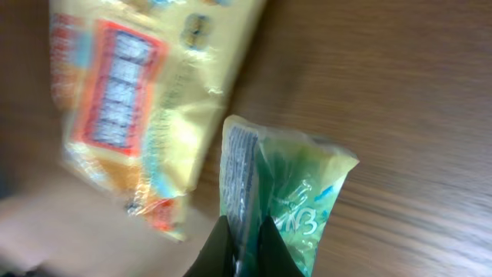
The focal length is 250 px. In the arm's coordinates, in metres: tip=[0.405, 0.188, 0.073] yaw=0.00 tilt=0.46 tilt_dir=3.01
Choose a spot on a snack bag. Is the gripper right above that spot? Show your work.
Snack bag: at (269, 185)
Spot straight below the gripper: (298, 151)
Error right in the image ~ 0.007 m, ignoring height (the point only appears left of the landing spot because of the viewpoint)
Error up in the image ~ 0.018 m, ignoring height (the point only appears below the landing spot because of the viewpoint)
Image right, in the arm's axes = (cos(yaw), sin(yaw)) = (cos(0.00), sin(0.00)) = (1.000, 0.000)
Image up, in the arm's axes = (-sin(yaw), cos(yaw)) = (0.000, 1.000)
Move = error right * image right + error up * image up = 0.007 * (1.000, 0.000) + 0.018 * (0.000, 1.000) = (0.007, 0.018) m
New position = tip + move = (0.405, 0.188) + (0.007, 0.018) = (0.412, 0.206) m
Length of the move = sqrt(0.007**2 + 0.018**2) = 0.019 m
Lined up (within 0.02 m)? 0.019 < 0.02, so yes
